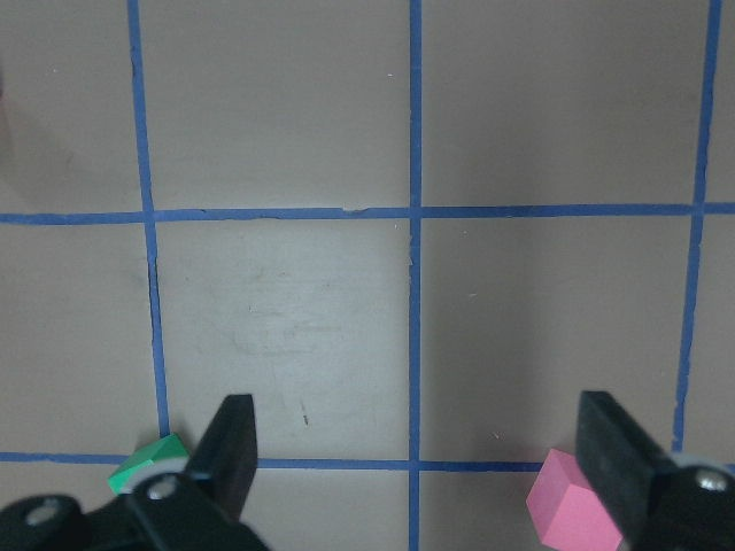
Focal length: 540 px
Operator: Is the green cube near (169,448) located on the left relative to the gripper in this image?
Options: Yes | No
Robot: Yes
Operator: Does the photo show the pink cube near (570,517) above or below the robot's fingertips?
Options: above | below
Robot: below
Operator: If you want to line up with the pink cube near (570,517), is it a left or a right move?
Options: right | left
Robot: right
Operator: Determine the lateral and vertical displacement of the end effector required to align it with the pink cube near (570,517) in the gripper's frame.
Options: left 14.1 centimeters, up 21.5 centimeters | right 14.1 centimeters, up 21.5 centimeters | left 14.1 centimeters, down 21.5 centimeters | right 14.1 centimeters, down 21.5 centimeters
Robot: right 14.1 centimeters, down 21.5 centimeters
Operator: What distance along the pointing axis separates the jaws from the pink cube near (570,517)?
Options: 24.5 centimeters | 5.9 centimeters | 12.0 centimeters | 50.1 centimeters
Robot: 24.5 centimeters
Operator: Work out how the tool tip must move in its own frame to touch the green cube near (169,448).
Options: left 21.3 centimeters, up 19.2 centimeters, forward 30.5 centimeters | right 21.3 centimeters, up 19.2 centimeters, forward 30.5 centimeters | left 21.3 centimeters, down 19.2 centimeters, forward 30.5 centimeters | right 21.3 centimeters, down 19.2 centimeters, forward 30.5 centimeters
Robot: left 21.3 centimeters, down 19.2 centimeters, forward 30.5 centimeters
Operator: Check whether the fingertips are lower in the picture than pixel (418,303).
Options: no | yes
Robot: yes
